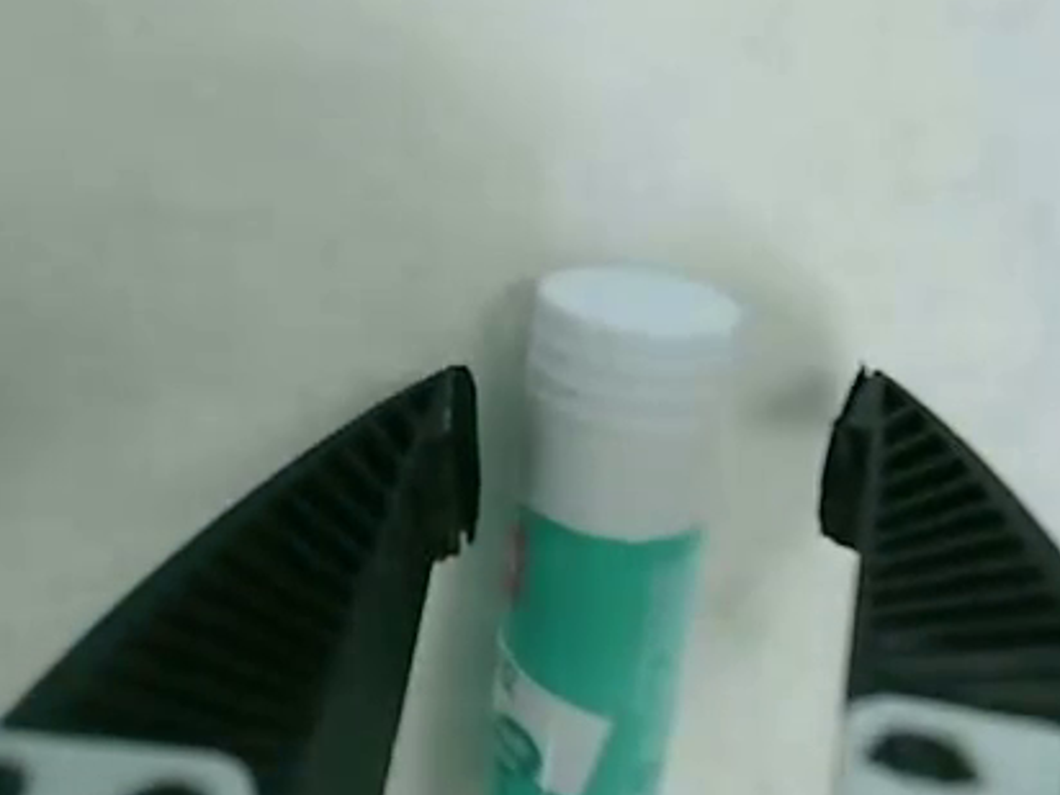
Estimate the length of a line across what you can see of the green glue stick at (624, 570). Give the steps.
Real size ≈ 2.0 cm
Opposite edges: (516, 558), (695, 579)
Size in the image = sqrt((695 - 516)^2 + (579 - 558)^2) = 180 px
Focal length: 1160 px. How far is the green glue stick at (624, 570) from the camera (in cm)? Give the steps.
Depth = focal length * real size / size in the image = 1160 * 2.0 / 180 = 12.9 cm
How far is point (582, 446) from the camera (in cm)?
12.2
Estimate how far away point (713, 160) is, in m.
0.14
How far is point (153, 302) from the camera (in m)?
0.14
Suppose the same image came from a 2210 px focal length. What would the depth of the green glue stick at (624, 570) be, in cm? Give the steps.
Depth = focal length * real size / size in the image = 2210 * 2.0 / 180 = 24.6 cm
